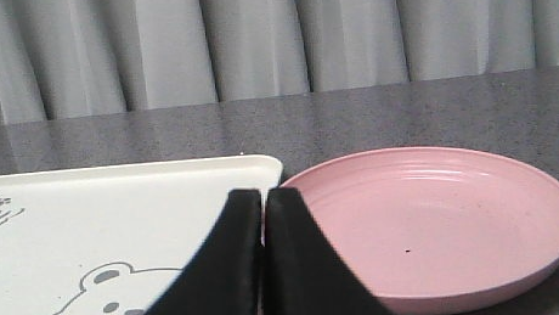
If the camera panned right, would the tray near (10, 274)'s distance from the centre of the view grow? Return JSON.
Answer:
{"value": "yes"}
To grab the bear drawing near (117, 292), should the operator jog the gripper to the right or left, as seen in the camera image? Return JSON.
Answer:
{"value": "left"}
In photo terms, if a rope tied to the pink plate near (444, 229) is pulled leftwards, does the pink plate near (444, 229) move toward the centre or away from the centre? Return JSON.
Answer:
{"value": "toward the centre"}
